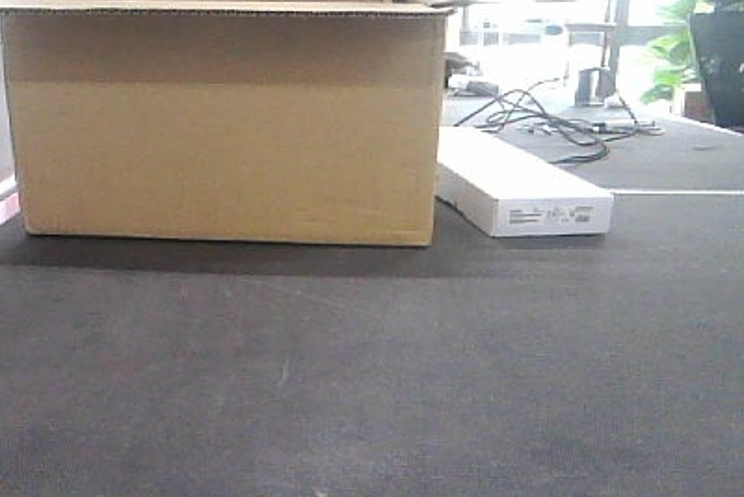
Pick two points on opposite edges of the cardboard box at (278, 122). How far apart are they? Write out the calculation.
Physical size ≈ 44.5 cm
Endpoints: (12, 119), (436, 125)
Apparent size = √((436 − 12)² + (125 − 119)²) = 424 px
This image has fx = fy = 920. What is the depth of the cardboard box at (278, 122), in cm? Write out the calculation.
Depth = focal length × physical size ÷ apparent size = 920 × 44.5 ÷ 424 = 96.6 cm
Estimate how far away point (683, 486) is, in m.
0.512
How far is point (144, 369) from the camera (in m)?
0.671
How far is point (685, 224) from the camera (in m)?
1.112
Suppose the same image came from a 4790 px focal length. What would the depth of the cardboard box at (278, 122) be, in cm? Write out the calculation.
Depth = focal length × physical size ÷ apparent size = 4790 × 44.5 ÷ 424 = 502.7 cm
